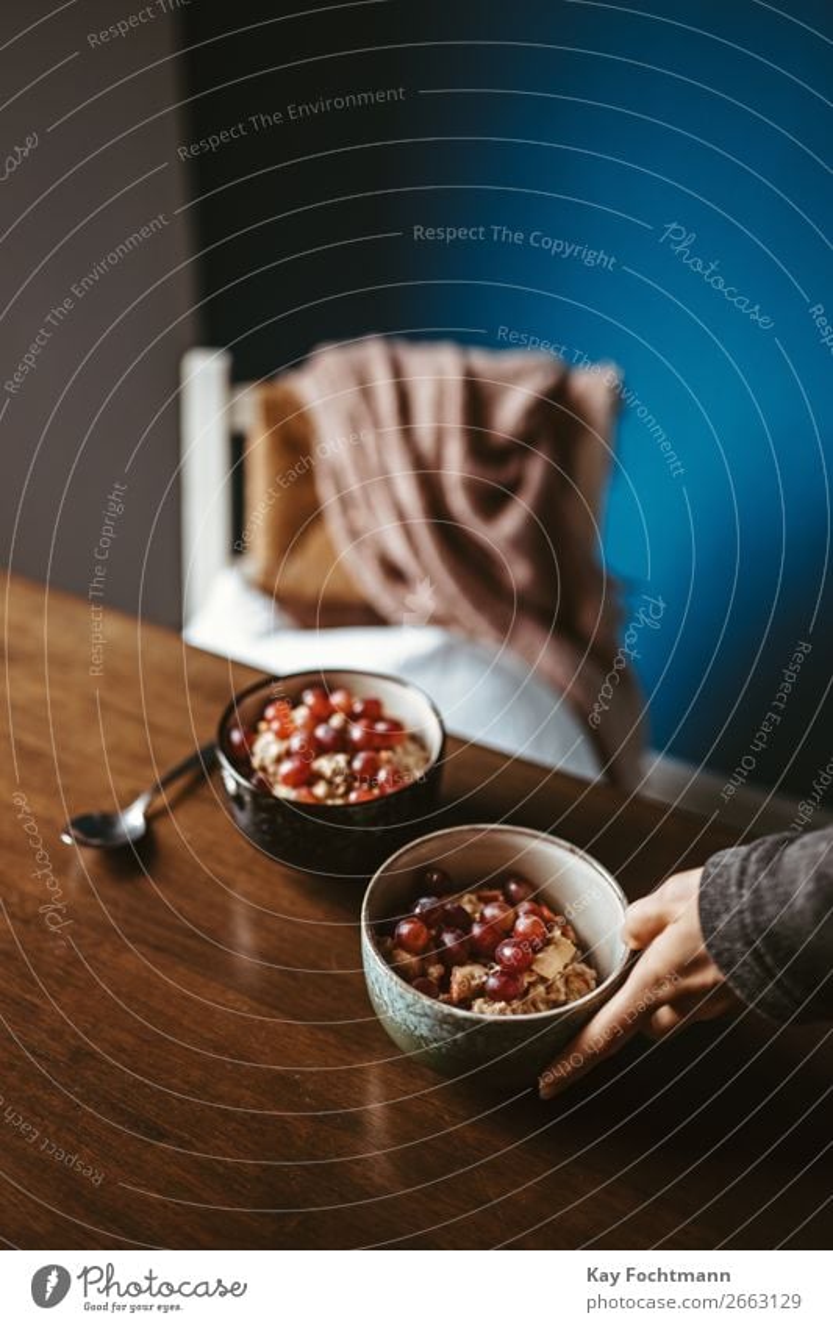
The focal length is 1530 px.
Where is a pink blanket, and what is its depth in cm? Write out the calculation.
Location: (480, 507)
Endpoints: (361, 341), (636, 776)
Apparent span = √((636 - 361)² + (776 - 341)²) = 515 px
Actual span ≈ 54.3 cm
Depth = focal length · actual span / apparent span = 1530 · 54.3 / 515 = 161.3 cm
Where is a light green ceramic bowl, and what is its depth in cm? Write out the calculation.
Location: (480, 866)
Endpoints: (421, 1060), (561, 841)
Apparent span = √((561 - 421)² + (1060 - 841)²) = 260 px
Actual span ≈ 14.2 cm
Depth = focal length · actual span / apparent span = 1530 · 14.2 / 260 = 83.6 cm
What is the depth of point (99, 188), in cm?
181.8
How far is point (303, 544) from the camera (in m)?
1.68
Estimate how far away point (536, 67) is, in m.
1.69
